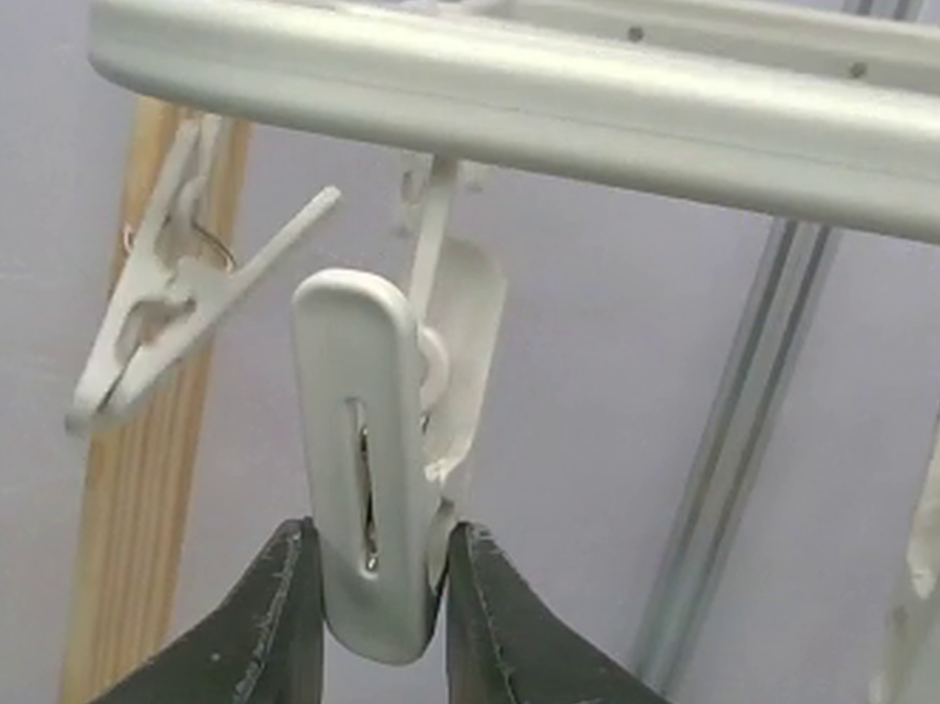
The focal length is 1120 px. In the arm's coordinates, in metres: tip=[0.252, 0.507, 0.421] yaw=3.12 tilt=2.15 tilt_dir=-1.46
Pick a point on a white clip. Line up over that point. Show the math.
White clip: pixel (396, 359)
Going straight down, the gripper lands at: (384, 546)
Error right in the picture ≈ -0.005 m
Error up in the picture ≈ -0.019 m, ignoring height (the point only appears above the landing spot because of the viewpoint)
Picture right, in the arm's axes = (cos(yaw), sin(yaw)) = (cos(3.12), sin(3.12)) = (-1.000, 0.022)
Picture up, in the arm's axes = (-sin(yaw), cos(yaw)) = (-0.022, -1.000)
Move = error right · picture right + error up · picture up = -0.005 · (-1.000, 0.022) + (-0.019) · (-0.022, -1.000) = (0.005, 0.019) m
Goal = tip + move = (0.252, 0.507) + (0.005, 0.019) = (0.257, 0.526) m
Distance to move = √(0.005² + 0.019²) = 0.01965 m
Lined up already (within 0.02 m)? 0.01965 < 0.02, so yes
